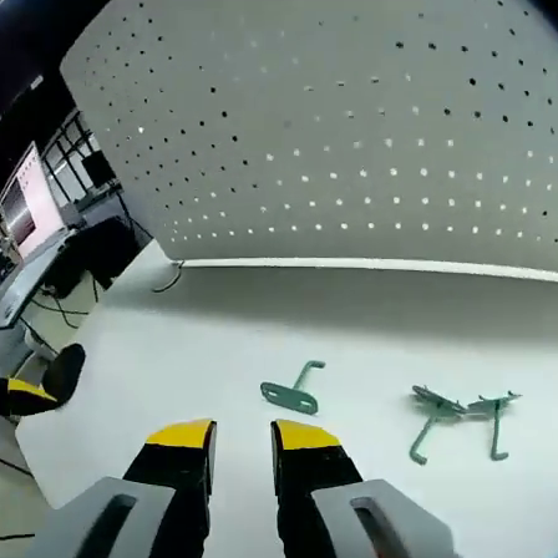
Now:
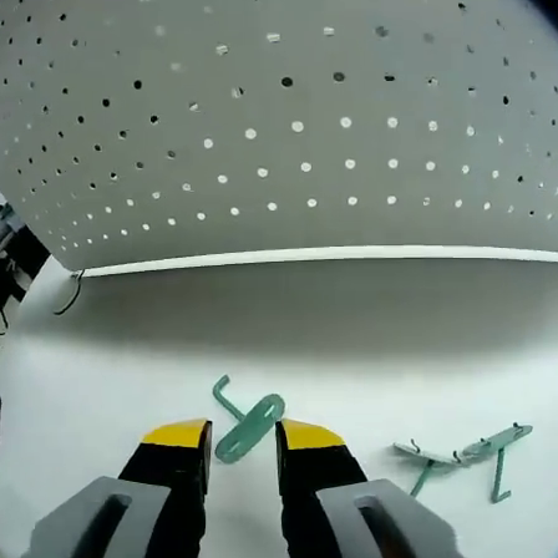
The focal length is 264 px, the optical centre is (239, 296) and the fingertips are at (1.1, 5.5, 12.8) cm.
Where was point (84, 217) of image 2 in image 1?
[199, 216]
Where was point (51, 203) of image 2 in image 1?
[171, 201]
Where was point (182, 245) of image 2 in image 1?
[272, 249]
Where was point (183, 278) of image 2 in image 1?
[268, 273]
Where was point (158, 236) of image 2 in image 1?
[256, 239]
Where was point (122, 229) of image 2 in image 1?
[230, 231]
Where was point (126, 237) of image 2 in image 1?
[230, 237]
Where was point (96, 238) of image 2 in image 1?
[205, 235]
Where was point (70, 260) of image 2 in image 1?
[173, 251]
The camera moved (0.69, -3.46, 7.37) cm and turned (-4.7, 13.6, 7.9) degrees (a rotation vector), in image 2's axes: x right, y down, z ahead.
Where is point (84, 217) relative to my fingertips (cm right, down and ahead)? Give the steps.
In image 1: (199, 216)
Lens distortion: too large to triangulate
Depth ≈ 19.8 cm
Right of the camera ≈ -13.9 cm
Down from the camera ≈ -7.1 cm
From the fingertips = (right, down, depth) − fingertips = (-13.9, -7.1, 19.8) − (1.1, 5.5, 12.8) = (-15.0, -12.6, 7.0) cm
Would closing now pinch that exact spot? no
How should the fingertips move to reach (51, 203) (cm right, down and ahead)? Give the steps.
In image 1: (171, 201)
Lens distortion: too large to triangulate
Depth ≈ 18.8 cm
Right of the camera ≈ -17.6 cm
Down from the camera ≈ -8.7 cm
From the fingertips = (right, down, depth) − fingertips = (-17.6, -8.7, 18.8) − (1.1, 5.5, 12.8) = (-18.7, -14.2, 6.0) cm
Would closing now pinch that exact spot? no
